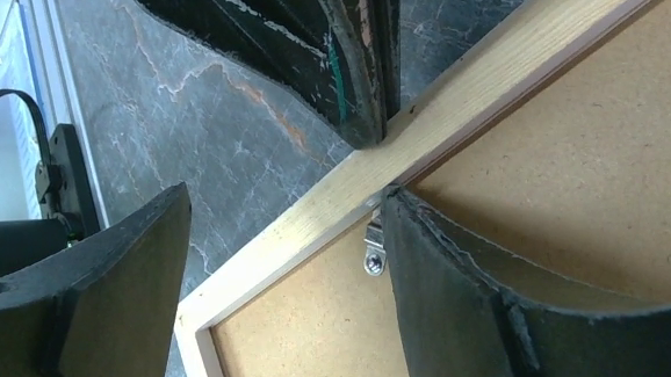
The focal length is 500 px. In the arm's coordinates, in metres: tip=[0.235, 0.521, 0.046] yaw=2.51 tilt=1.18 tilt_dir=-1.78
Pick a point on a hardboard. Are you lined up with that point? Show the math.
Hardboard: pixel (619, 182)
Going straight down, the gripper lands at: (323, 195)
Offset right in the picture ≈ 0.081 m
Offset up in the picture ≈ 0.002 m
Picture right, in the arm's axes = (cos(yaw), sin(yaw)) = (cos(2.51), sin(2.51)) = (-0.807, 0.590)
Picture up, in the arm's axes = (-sin(yaw), cos(yaw)) = (-0.590, -0.807)
Move = offset right * picture right + offset up * picture up = 0.081 * (-0.807, 0.590) + 0.002 * (-0.590, -0.807) = (-0.067, 0.046) m
Target = tip + move = (0.235, 0.521) + (-0.067, 0.046) = (0.168, 0.567) m
Distance to move = sqrt((-0.067)^2 + 0.046^2) = 0.081 m
Lined up (within 0.02 m)? 0.081 >= 0.02, so no
